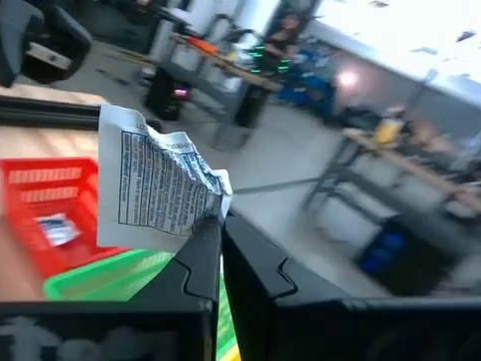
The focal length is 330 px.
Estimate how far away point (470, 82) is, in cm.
332.9
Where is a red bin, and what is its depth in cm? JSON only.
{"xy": [49, 185], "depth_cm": 37.3}
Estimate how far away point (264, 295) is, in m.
0.063
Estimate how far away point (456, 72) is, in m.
3.419
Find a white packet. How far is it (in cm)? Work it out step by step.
Location: (162, 190)
Edge pixels: (99, 177), (227, 179)
Size in the image = sqrt((227 - 99)^2 + (179 - 177)^2) = 128 px
Actual size ≈ 4.3 cm
Depth = focal length * actual size / size in the image = 330 * 4.3 / 128 = 11.1 cm
